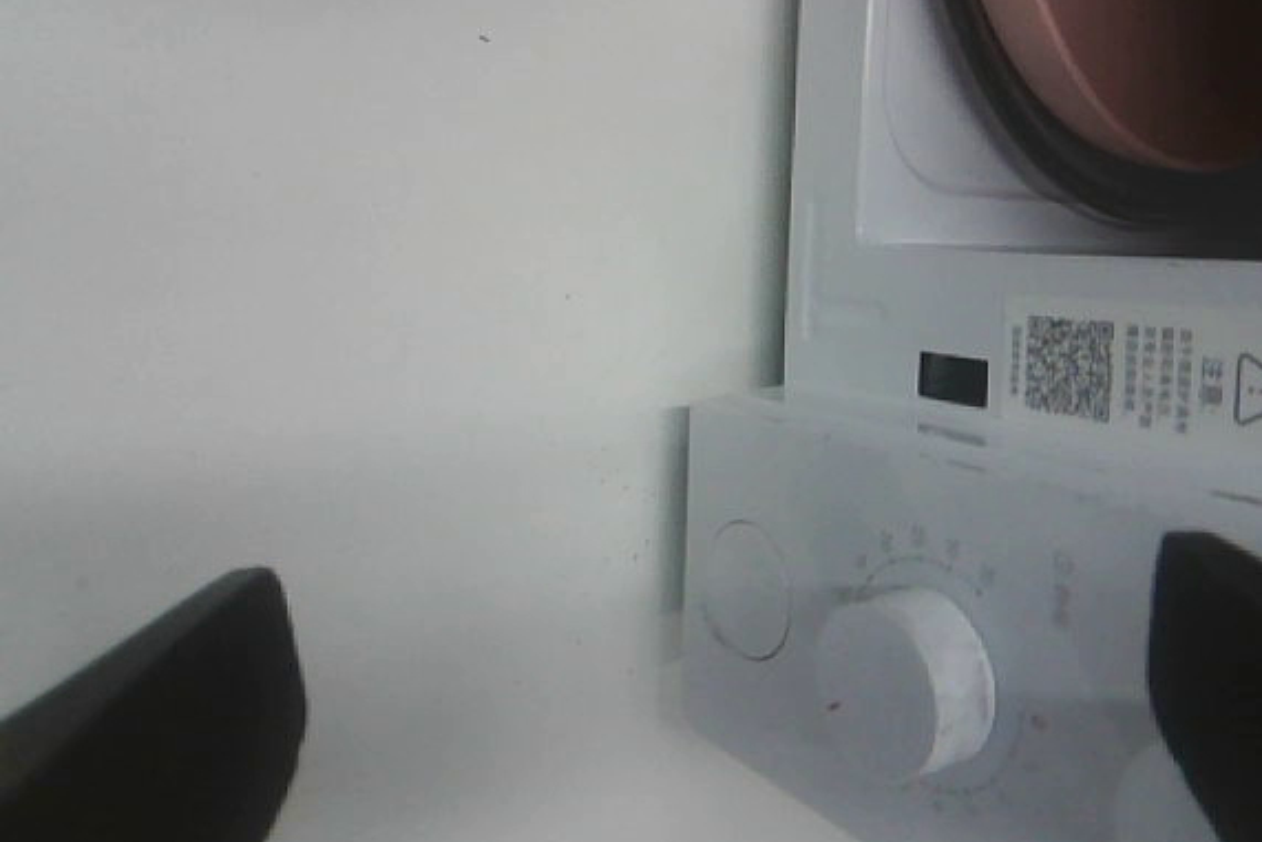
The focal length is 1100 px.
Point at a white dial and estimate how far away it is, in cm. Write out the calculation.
Location: (898, 679)
Edge pixels: (822, 708), (988, 659)
Span in the image = √((988 - 822)² + (708 - 659)²) = 173 px
Physical span ≈ 3.8 cm
Depth = focal length × physical span / span in the image = 1100 × 3.8 / 173 = 24.2 cm
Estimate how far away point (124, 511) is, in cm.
23.7
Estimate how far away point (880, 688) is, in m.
0.227
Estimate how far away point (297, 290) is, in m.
0.252
